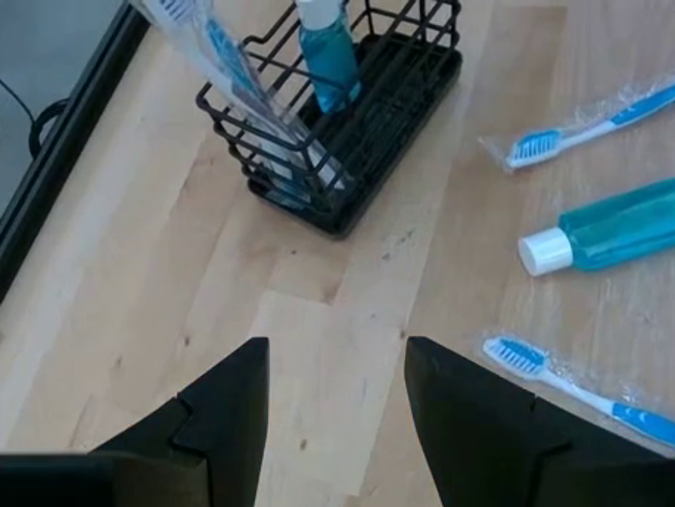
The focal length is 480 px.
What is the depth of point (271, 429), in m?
0.28
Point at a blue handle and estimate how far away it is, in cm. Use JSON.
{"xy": [646, 420], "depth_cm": 22.5}
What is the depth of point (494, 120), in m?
0.31
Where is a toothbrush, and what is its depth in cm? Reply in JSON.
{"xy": [518, 355], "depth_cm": 24.1}
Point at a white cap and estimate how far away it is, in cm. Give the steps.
Position in the image: (544, 248)
Opposite edges: (540, 233), (551, 271)
Apparent size = sqrt((551 - 540)^2 + (271 - 233)^2) = 40 px
Actual size ≈ 2.1 cm
Depth = focal length * actual size / apparent size = 480 * 2.1 / 40 = 25.2 cm
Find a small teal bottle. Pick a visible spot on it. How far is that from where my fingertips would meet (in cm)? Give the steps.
Where the fingertips would meet: pixel (335, 353), depth ≈ 11.0 cm
Small teal bottle: pixel (659, 215), depth ≈ 24.5 cm
Ahead = object depth - fingertip depth = 24.5 - 11.0 = 13.5 cm
Right of the fingertips ≈ 18.1 cm
Down from the fingertips ≈ -4.7 cm
Straight-line distance = sqrt(ahead^2 + right^2 + down^2) = sqrt(13.5^2 + 18.1^2 + (-4.7)^2) = 23.1 cm
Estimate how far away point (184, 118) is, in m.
0.39
